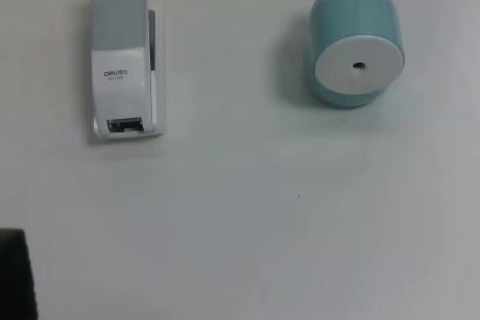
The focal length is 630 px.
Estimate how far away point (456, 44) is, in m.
0.510
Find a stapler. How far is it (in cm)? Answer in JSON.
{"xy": [125, 40], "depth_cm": 42.2}
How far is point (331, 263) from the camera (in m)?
0.396
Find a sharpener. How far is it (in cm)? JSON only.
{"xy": [354, 42], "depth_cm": 39.8}
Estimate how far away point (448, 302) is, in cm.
38.2
